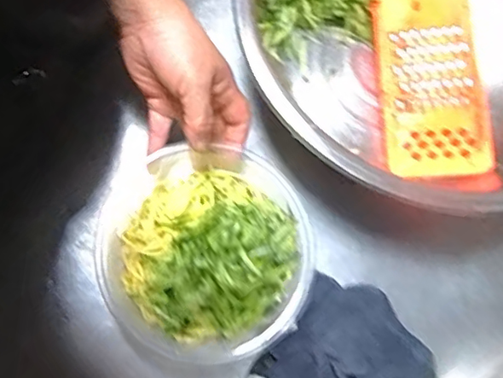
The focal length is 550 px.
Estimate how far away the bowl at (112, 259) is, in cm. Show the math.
Edges: (93, 255), (316, 255)
Real size ≈ 18.5 cm
Size in pixels = 316 − 93 = 223 px
Depth = focal length × real size ÷ size in pixels = 550 × 18.5 ÷ 223 = 45.6 cm
